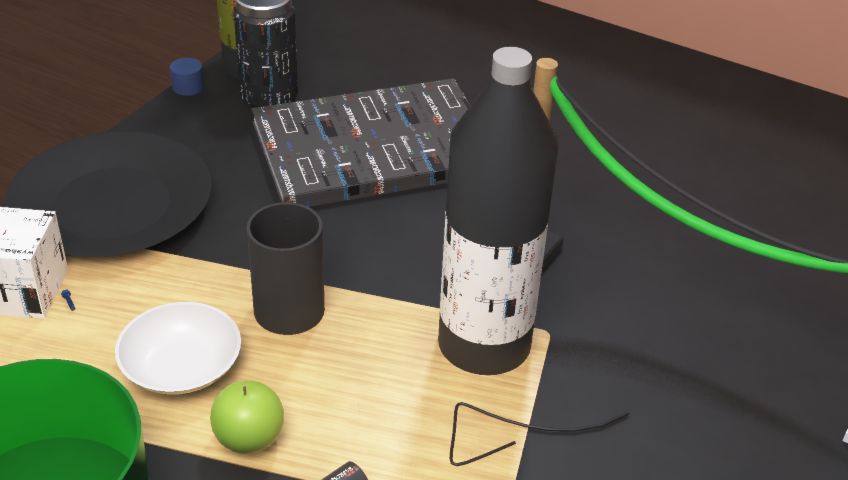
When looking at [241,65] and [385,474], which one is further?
[241,65]

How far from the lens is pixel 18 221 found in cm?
109.1

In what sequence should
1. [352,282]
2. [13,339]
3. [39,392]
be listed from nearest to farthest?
[39,392]
[13,339]
[352,282]

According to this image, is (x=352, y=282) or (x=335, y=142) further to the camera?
(x=335, y=142)

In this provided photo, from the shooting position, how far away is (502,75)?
89.2cm

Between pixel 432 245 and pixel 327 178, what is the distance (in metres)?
0.14

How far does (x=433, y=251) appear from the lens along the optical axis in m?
1.20

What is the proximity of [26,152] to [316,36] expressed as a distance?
1404 millimetres

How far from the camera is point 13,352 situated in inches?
42.02

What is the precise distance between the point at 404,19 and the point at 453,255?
0.63m

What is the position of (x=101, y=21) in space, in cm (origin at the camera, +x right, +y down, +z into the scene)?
(-86.3, -58.4, 312.3)

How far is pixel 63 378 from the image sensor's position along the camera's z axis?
94.6cm

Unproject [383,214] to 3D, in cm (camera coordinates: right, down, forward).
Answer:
(-4.3, -2.7, 123.8)

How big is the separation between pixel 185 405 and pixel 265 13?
1.569 feet

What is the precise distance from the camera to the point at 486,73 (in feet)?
4.77

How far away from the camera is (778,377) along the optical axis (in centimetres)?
107.9

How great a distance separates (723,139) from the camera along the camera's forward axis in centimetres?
136.3
